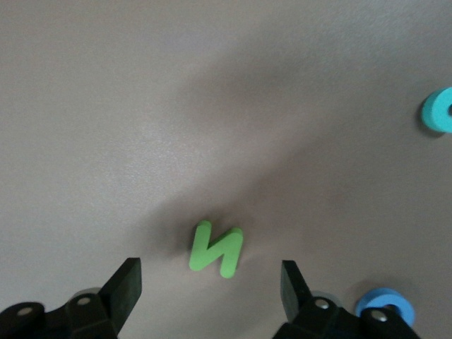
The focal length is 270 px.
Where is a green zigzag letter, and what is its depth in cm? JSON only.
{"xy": [227, 245], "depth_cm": 17.1}
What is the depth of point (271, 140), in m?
0.166
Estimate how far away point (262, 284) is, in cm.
18.2
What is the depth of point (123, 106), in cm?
16.5
